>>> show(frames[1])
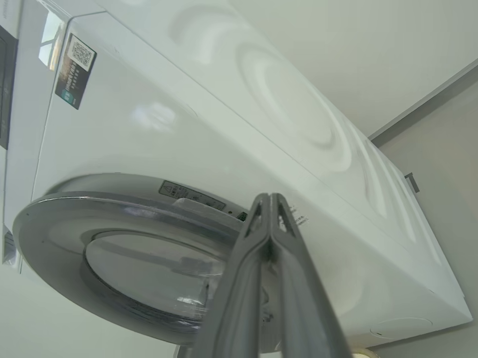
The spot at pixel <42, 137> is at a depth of 275 mm.
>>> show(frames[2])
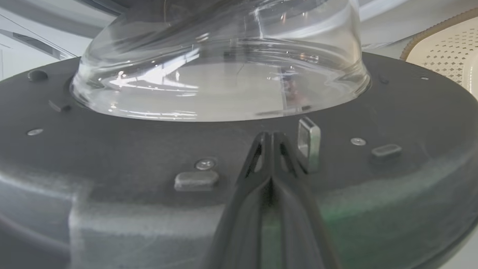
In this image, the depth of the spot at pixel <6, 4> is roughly 240 mm.
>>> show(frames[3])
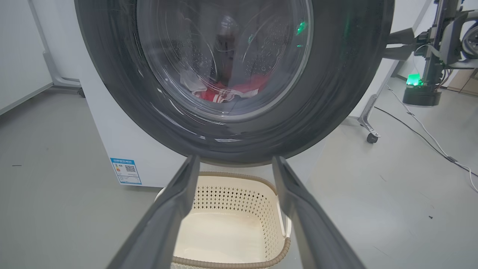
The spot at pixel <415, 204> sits 714 mm from the camera.
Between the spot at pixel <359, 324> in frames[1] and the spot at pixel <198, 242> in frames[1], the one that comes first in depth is the spot at pixel <198, 242> in frames[1].
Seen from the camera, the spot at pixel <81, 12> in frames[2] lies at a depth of 276 mm.
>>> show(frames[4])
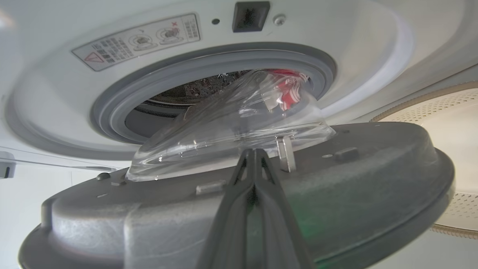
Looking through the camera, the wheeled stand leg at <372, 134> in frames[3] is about 1045 mm away.
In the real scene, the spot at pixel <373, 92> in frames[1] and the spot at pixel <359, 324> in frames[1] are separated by 674 mm, point to point.
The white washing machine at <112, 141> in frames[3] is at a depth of 466 mm.
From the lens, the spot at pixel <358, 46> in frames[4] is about 183 mm away.
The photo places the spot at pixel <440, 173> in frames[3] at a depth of 915 mm.
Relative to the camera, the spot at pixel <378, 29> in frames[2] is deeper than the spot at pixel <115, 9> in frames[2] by 126 mm.
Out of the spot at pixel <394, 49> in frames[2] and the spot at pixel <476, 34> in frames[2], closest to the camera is the spot at pixel <476, 34> in frames[2].
